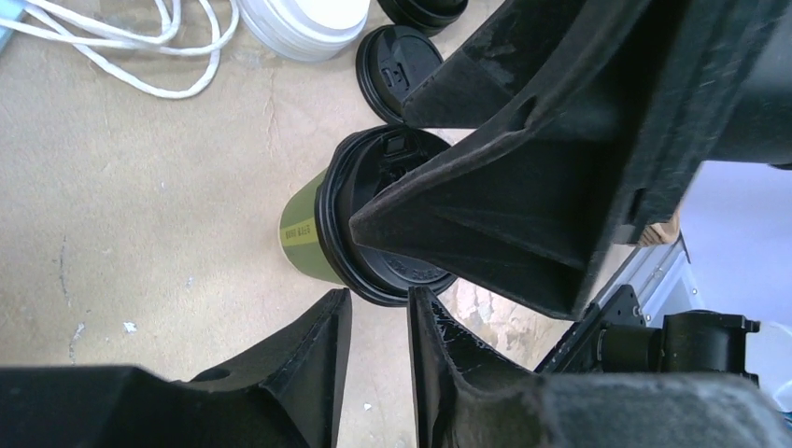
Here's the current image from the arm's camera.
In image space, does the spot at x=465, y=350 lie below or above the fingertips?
below
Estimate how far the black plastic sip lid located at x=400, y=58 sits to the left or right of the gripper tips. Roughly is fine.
right 6 mm
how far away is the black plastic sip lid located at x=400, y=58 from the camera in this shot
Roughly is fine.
329 mm
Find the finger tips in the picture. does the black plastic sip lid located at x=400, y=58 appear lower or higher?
higher
